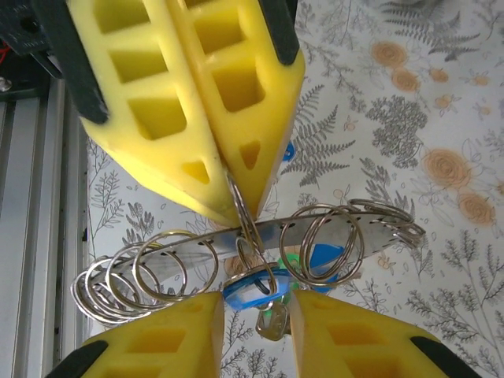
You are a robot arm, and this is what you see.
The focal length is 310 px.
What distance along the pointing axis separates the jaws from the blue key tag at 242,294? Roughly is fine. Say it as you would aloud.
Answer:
One centimetre.
